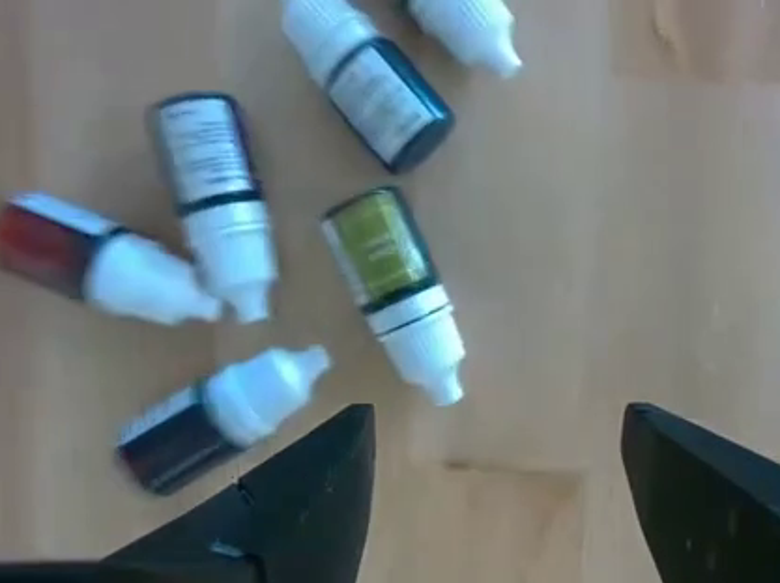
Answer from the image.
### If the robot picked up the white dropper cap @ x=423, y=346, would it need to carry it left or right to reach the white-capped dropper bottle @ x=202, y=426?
Left

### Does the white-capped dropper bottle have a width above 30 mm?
Nope

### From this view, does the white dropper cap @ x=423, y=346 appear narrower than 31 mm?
Yep

